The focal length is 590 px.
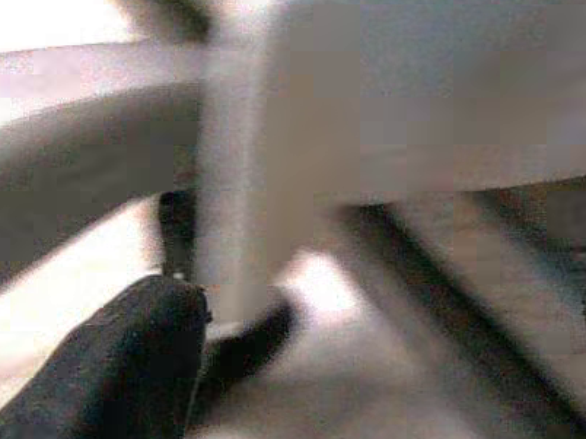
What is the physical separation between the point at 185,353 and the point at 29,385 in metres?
0.026

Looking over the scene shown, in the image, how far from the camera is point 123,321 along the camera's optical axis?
3.10 inches

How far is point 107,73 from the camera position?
0.943 feet

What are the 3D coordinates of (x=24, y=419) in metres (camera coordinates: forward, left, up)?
(0.064, 0.028, -0.021)

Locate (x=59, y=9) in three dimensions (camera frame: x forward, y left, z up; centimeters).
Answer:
(94.3, 34.1, 30.7)

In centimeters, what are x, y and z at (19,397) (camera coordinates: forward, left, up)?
(6.7, 3.0, -1.9)

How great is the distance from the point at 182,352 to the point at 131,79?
0.725ft

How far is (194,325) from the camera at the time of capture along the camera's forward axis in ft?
0.315

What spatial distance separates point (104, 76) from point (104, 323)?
229 mm

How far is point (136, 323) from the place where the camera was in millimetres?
79

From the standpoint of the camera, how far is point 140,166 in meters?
0.297

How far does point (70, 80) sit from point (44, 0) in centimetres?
77.9

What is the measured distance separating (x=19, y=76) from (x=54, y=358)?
0.771 ft

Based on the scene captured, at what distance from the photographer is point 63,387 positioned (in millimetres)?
67

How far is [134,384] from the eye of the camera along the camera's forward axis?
0.072 meters

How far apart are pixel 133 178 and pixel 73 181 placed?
0.028 m

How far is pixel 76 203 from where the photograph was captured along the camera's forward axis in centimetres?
28.8

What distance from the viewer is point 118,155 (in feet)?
0.942
